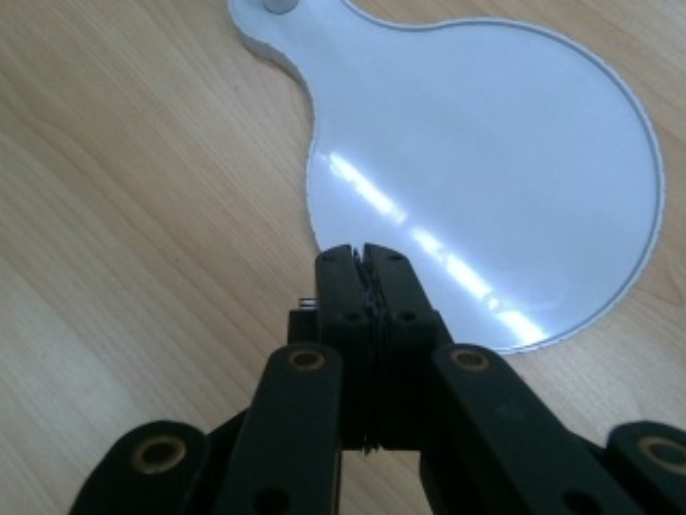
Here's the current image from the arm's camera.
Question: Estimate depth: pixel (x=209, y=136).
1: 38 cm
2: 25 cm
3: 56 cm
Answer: 2: 25 cm

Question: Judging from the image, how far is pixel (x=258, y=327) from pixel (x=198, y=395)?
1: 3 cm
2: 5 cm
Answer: 2: 5 cm

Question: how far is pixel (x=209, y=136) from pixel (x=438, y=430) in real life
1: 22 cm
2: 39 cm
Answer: 1: 22 cm

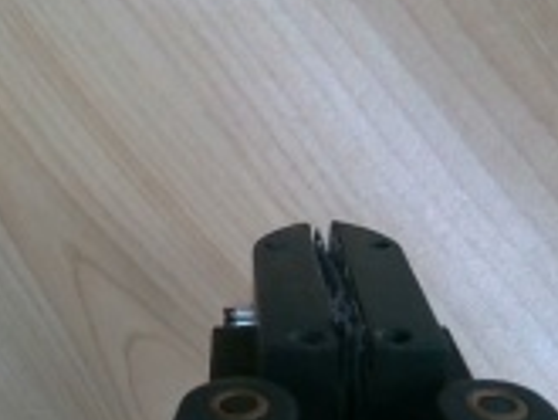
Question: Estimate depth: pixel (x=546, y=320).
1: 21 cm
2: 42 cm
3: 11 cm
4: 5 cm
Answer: 1: 21 cm

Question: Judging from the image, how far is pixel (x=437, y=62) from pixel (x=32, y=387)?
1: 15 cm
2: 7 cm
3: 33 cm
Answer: 1: 15 cm

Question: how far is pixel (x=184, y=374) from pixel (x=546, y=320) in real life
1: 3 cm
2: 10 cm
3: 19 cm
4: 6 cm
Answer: 2: 10 cm

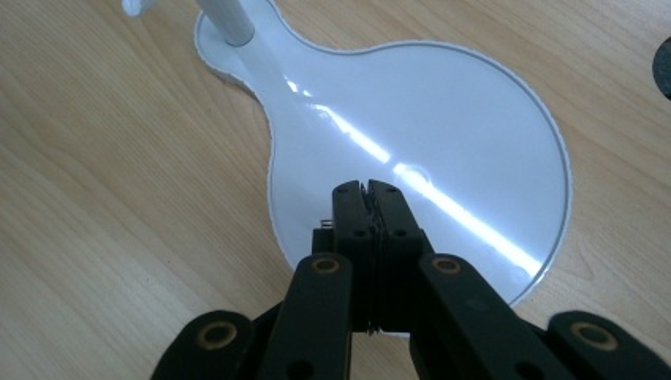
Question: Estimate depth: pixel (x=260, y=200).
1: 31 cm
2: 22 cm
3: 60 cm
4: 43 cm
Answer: 2: 22 cm

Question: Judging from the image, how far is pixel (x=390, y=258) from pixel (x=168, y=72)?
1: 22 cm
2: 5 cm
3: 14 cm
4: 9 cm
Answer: 1: 22 cm

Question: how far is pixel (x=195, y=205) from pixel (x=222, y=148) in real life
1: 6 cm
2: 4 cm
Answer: 2: 4 cm

